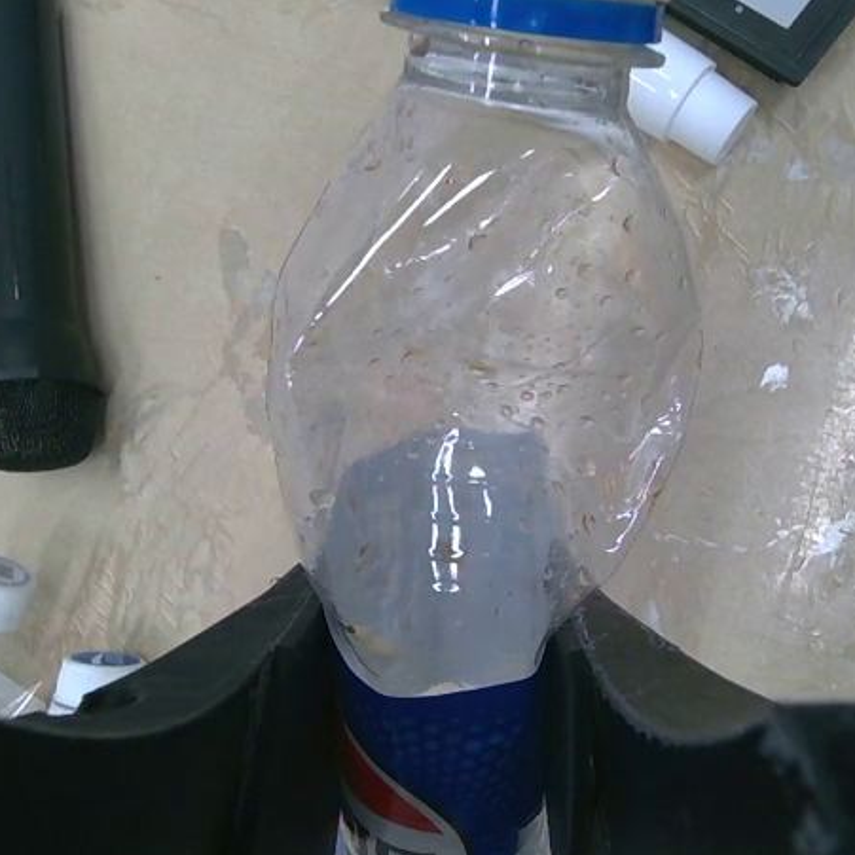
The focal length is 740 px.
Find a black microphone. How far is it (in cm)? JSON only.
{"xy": [29, 387], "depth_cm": 27.4}
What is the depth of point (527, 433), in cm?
8.7
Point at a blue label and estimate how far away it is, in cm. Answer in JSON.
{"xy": [442, 770], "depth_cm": 10.0}
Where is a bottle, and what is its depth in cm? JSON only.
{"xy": [488, 334], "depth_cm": 8.3}
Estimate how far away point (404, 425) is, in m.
0.084
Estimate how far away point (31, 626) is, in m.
0.310
